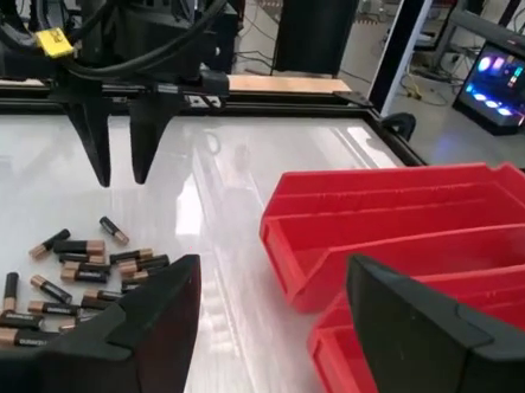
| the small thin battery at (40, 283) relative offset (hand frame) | Left 19.2 cm / down 13.0 cm / forward 20.9 cm |
